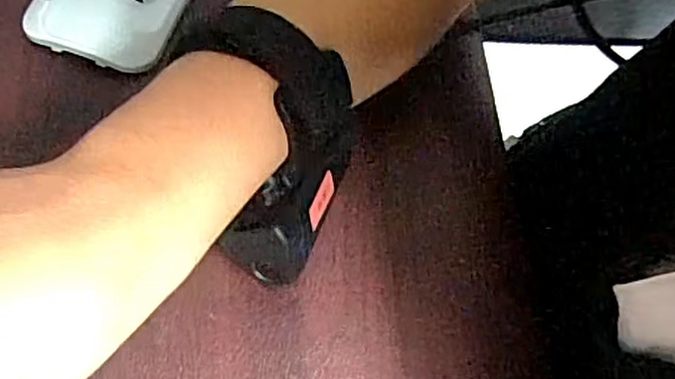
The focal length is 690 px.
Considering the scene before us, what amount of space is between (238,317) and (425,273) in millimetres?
86

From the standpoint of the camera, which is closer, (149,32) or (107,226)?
(107,226)

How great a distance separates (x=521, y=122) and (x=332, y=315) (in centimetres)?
31.4

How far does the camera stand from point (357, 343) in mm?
295

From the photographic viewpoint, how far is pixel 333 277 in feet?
0.997

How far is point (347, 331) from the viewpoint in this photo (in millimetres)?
297

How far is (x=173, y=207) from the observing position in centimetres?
19.3

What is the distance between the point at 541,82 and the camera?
539 mm

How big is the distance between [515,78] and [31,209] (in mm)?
431

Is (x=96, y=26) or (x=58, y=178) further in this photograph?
(x=96, y=26)

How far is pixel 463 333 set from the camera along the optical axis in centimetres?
30.6

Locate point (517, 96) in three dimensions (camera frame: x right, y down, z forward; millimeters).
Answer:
(135, -70, 543)

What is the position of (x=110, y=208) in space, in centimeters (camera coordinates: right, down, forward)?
(-6.1, 0.5, 17.8)

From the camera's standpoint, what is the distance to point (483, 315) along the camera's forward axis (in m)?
0.310

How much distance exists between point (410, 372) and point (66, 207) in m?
0.174

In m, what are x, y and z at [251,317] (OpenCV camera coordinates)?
(-0.038, 0.055, 0.294)

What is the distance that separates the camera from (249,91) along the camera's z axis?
0.214m

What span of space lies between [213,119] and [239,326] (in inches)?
4.68

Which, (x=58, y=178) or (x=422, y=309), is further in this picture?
(x=422, y=309)

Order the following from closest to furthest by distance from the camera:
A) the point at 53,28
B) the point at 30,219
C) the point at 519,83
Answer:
the point at 30,219, the point at 53,28, the point at 519,83

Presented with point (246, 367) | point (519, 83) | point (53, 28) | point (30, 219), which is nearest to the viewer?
point (30, 219)

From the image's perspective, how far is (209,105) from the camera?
20.5cm

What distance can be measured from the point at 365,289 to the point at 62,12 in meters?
0.201
